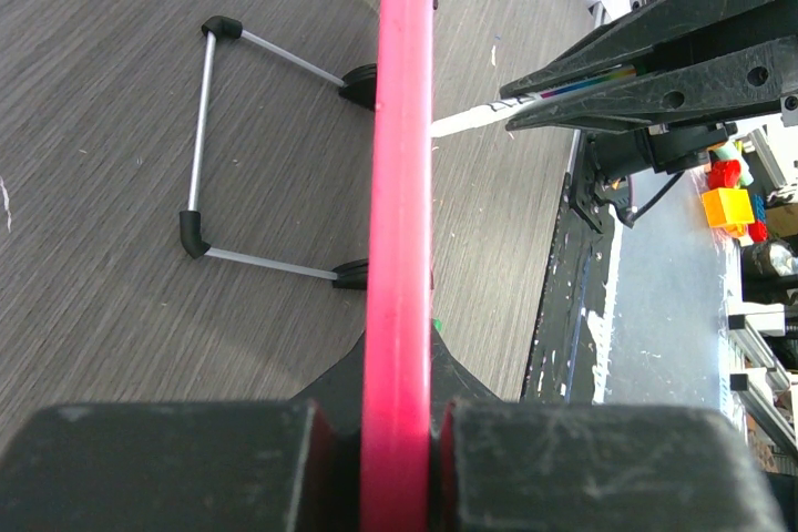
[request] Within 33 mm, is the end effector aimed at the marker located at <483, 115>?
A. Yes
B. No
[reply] B
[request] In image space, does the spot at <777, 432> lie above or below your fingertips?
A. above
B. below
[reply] B
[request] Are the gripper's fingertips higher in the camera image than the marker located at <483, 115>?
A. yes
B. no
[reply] B
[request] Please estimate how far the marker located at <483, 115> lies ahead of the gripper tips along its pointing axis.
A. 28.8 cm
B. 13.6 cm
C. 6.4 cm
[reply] B
